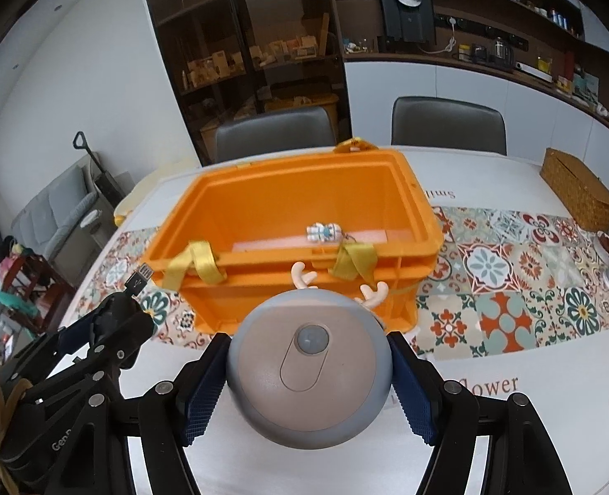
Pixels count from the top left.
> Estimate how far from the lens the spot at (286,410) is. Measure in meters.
The z-distance from the camera to the spot at (286,410) is 0.080 meters.
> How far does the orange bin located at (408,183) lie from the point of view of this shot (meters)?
The orange bin located at (408,183) is at a depth of 0.249 meters.
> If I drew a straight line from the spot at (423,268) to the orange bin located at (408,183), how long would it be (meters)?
The estimated distance from the orange bin located at (408,183) to the spot at (423,268) is 0.098 meters.
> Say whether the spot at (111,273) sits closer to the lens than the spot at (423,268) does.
No
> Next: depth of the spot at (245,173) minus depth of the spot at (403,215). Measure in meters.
With the spot at (403,215) set to zero depth, the spot at (245,173) sits at 0.090 meters.
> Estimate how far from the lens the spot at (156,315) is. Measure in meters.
Looking through the camera, the spot at (156,315) is about 0.365 meters away.
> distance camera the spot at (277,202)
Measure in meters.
From where the picture was taken, the spot at (277,202) is about 0.372 meters away.
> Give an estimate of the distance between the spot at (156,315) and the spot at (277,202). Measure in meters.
The estimated distance from the spot at (277,202) to the spot at (156,315) is 0.273 meters.
